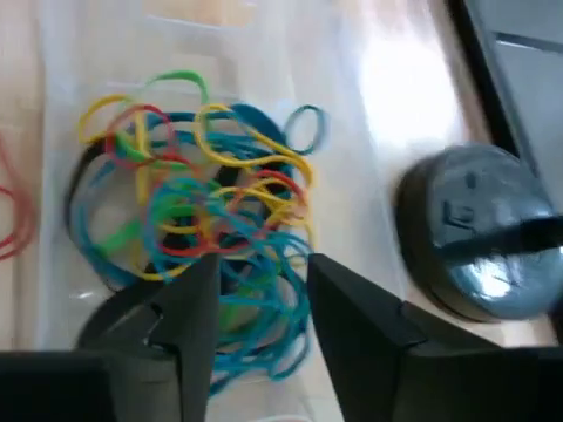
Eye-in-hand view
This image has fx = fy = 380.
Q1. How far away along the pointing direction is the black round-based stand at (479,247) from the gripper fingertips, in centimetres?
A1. 12.5 centimeters.

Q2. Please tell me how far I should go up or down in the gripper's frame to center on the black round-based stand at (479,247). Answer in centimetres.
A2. 5.3 centimeters down.

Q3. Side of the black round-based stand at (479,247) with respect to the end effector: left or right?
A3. Right.

